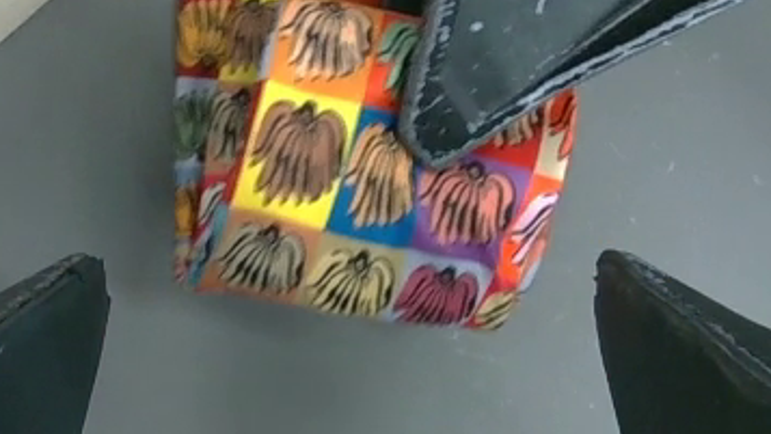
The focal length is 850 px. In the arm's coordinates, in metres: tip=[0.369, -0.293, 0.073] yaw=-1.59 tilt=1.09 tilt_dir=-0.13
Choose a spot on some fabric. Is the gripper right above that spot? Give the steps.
Fabric: pixel (303, 204)
Where the gripper would land: (335, 281)
Error right in the image ≈ -0.007 m
Error up in the image ≈ 0.014 m
Image right, in the arm's axes = (cos(yaw), sin(yaw)) = (cos(-1.59), sin(-1.59)) = (-0.019, -1.000)
Image up, in the arm's axes = (-sin(yaw), cos(yaw)) = (1.000, -0.019)
Move = error right × image right + error up × image up = -0.007 × (-0.019, -1.000) + 0.014 × (1.000, -0.019) = (0.014, 0.007) m
Target = tip + move = (0.369, -0.293) + (0.014, 0.007) = (0.383, -0.286) m
Length of the move = √(0.014² + 0.007²) = 0.016 m
Lined up (within 0.02 m)? 0.016 < 0.02, so yes
